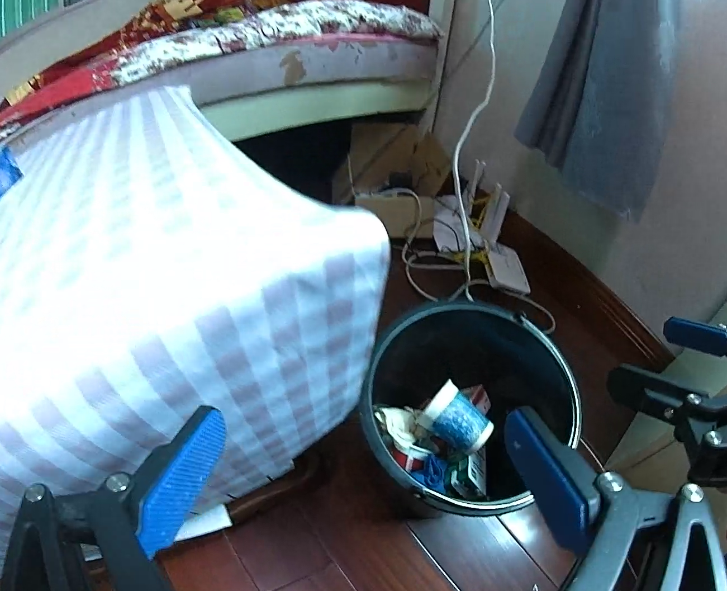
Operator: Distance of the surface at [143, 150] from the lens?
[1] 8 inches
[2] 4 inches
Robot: [1]
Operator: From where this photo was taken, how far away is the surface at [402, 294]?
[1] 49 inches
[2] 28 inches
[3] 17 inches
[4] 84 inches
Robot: [2]
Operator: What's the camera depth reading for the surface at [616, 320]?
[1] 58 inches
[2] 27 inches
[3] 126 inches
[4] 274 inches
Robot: [2]
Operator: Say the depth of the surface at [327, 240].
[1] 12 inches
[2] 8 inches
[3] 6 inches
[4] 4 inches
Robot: [3]
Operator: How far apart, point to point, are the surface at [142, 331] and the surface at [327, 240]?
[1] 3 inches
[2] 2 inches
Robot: [1]
